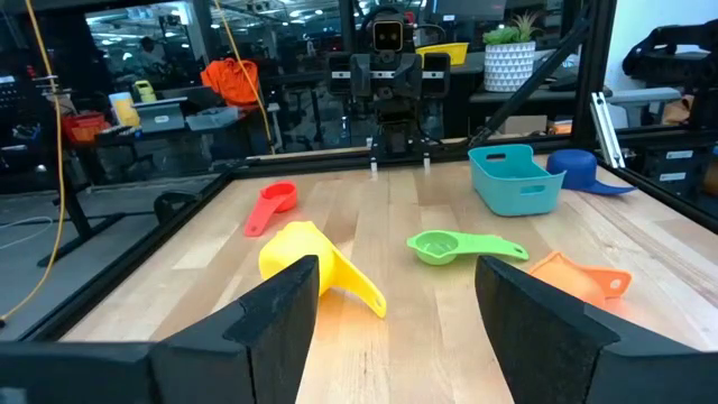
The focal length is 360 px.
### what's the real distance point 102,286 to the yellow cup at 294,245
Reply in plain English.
Somewhere around 26.7 centimeters.

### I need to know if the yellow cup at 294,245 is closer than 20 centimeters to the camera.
No.

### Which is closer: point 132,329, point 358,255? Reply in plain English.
That would be point 132,329.

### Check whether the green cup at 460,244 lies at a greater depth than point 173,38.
No.

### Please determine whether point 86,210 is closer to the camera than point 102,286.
No.

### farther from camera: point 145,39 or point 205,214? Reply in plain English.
point 145,39

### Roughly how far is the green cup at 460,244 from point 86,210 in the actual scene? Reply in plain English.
Close to 354.6 centimeters.

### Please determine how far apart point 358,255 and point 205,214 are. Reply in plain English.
Just about 32.7 centimeters.

